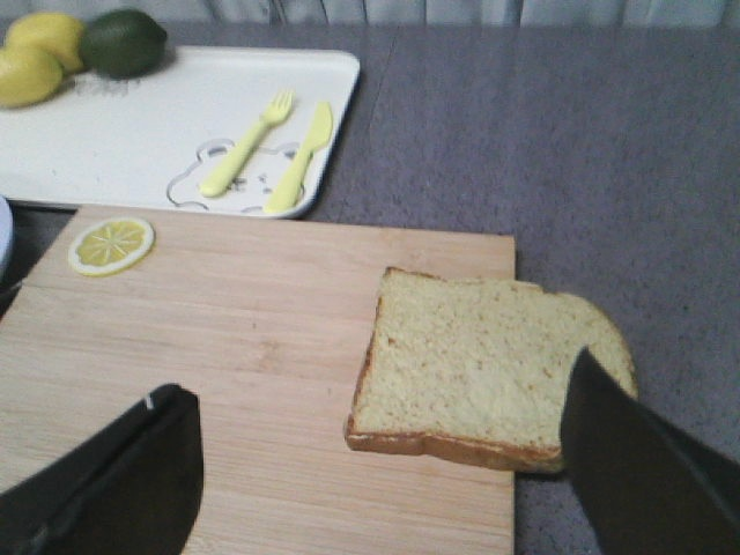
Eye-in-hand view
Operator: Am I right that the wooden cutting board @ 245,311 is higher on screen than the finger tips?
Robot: Yes.
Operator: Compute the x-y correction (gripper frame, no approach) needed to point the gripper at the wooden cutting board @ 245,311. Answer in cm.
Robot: It's 8 cm to the left and 8 cm down in the gripper's frame.
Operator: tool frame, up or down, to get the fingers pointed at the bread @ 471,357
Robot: To aim directly at the bread @ 471,357, the end effector must shift, in its own frame, down.
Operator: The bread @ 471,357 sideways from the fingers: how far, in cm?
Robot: Something like 5 cm to the right.
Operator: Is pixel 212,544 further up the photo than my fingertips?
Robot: No.
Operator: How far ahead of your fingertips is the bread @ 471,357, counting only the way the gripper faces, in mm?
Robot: Roughly 177 mm.
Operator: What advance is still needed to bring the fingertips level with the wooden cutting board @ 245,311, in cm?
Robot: 23 cm in the pointing direction.
